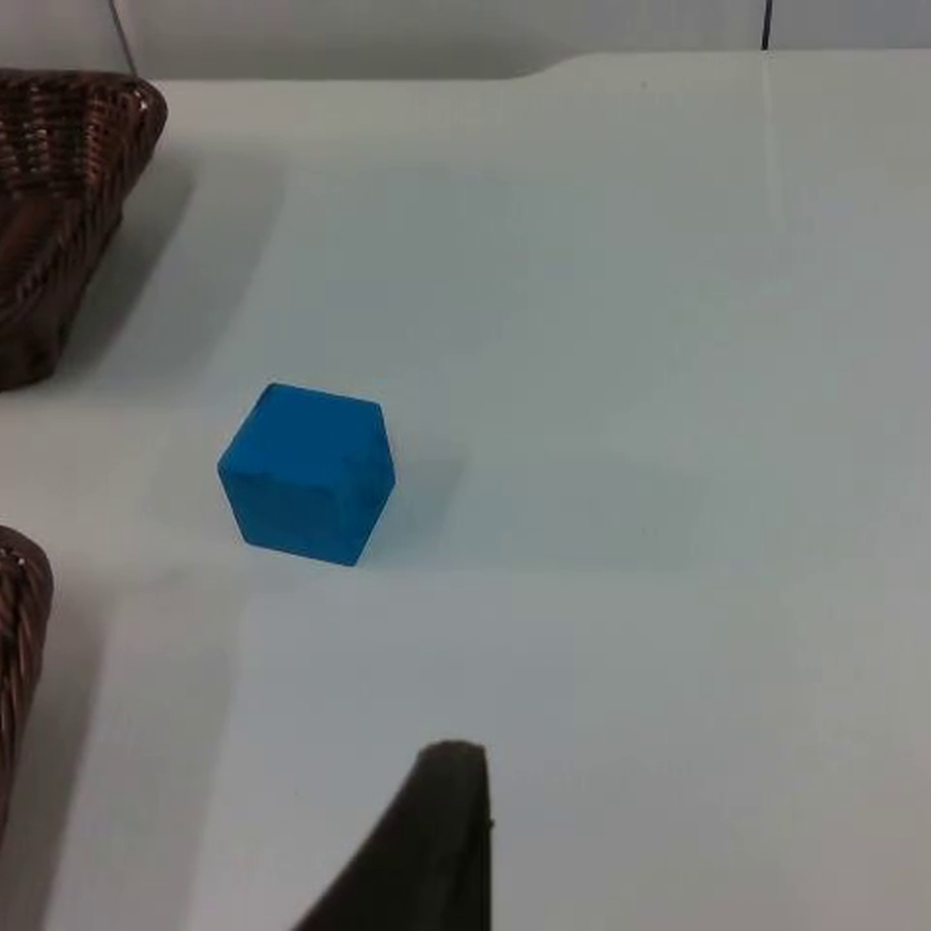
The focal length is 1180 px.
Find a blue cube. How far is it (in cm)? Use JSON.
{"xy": [307, 474], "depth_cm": 45.0}
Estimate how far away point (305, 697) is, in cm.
44.1
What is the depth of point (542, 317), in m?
0.574
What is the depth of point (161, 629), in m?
0.465
